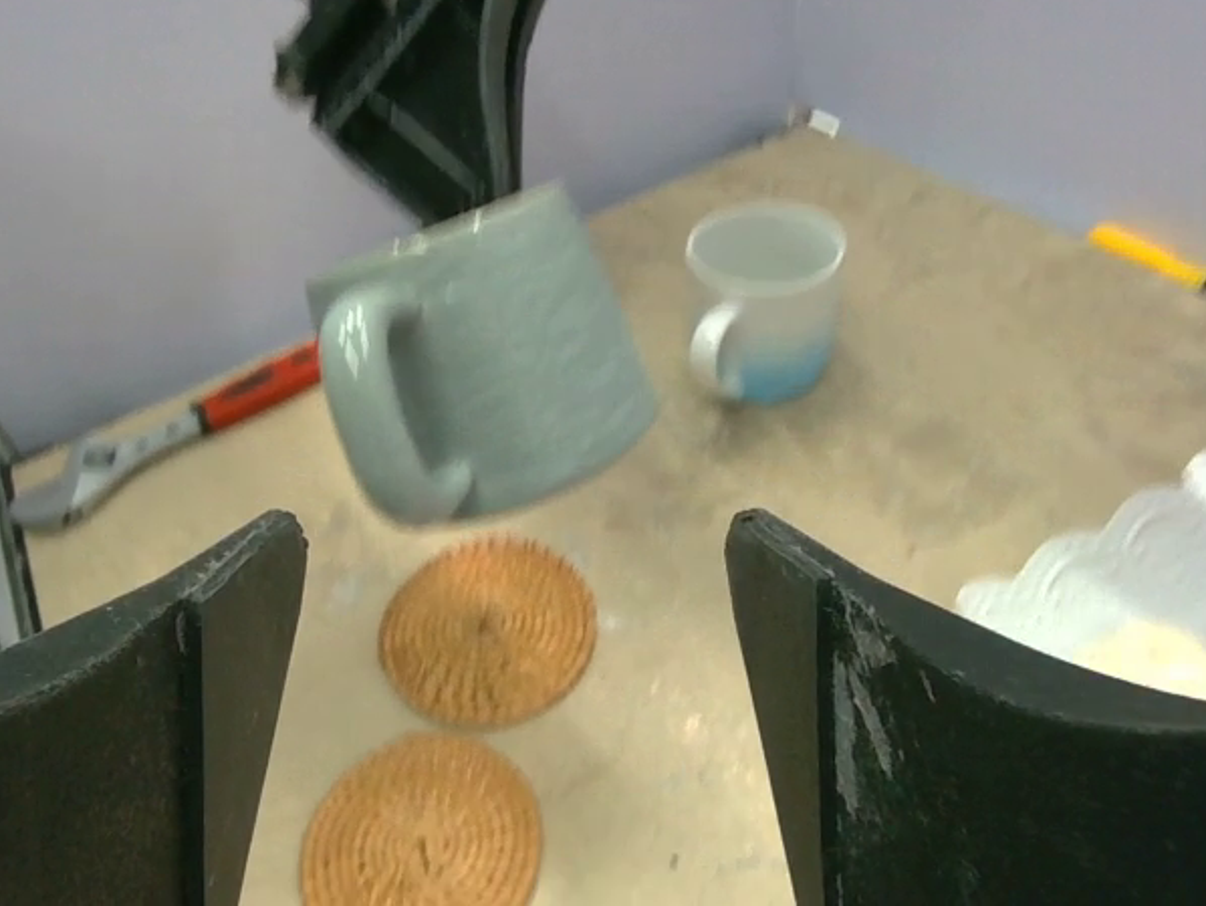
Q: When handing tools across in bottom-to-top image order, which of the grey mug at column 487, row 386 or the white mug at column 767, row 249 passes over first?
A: the grey mug
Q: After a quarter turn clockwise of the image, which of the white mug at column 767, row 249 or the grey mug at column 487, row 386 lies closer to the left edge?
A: the grey mug
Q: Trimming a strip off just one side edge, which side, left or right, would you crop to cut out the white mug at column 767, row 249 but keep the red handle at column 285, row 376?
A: right
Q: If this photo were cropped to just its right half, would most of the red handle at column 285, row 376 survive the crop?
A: no
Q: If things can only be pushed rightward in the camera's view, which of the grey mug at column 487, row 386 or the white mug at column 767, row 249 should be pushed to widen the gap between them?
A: the white mug
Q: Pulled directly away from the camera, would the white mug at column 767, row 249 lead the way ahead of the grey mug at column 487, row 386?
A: yes
